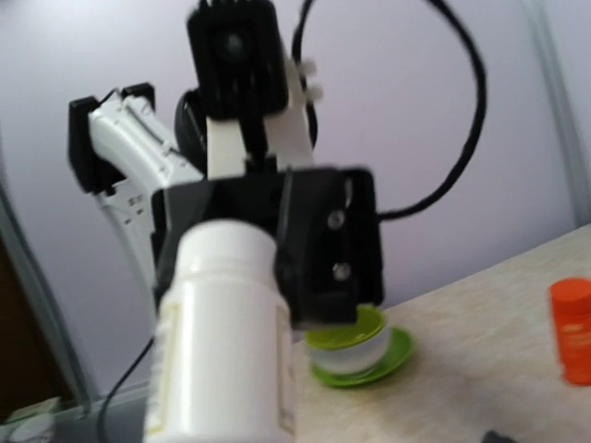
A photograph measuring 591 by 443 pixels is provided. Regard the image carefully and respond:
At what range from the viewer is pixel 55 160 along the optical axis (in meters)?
0.72

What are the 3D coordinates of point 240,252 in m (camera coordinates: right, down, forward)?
(-0.012, 0.008, 0.115)

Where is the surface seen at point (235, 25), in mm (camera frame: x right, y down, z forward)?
(-22, -76, 173)

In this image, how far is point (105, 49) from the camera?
71.1 cm

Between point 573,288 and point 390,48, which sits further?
point 390,48

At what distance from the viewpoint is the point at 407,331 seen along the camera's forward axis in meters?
0.66

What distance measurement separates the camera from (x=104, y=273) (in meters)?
0.77

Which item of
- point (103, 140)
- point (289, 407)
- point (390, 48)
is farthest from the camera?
point (390, 48)

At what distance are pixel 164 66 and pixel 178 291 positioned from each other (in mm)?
701

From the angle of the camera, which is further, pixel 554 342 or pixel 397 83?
pixel 397 83

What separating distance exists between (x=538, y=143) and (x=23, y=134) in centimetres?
94.7

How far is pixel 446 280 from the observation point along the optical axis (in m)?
0.87

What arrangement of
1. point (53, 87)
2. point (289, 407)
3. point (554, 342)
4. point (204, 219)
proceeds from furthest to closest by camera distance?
point (53, 87), point (554, 342), point (204, 219), point (289, 407)

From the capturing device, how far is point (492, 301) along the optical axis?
0.69m

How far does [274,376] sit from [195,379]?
0.056 feet

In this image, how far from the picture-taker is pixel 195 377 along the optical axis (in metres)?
0.09

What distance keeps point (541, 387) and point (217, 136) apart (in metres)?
0.45

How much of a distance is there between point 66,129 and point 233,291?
729 millimetres

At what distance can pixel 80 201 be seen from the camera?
74.1 centimetres

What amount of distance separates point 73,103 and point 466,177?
0.68 meters

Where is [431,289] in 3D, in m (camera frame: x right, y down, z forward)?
(0.267, 0.128, 0.867)

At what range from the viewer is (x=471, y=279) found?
0.80 meters

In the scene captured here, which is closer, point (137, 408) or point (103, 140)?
point (103, 140)
